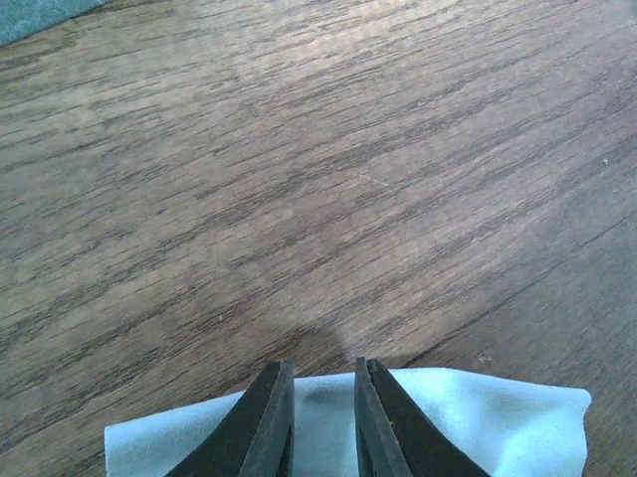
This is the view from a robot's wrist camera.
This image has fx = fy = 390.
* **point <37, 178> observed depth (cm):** 9.4
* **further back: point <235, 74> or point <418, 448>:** point <235, 74>
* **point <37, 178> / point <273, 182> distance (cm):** 5.8
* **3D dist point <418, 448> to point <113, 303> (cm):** 7.6
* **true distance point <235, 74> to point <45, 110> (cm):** 5.0
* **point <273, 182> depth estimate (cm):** 10.9
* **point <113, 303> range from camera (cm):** 9.3
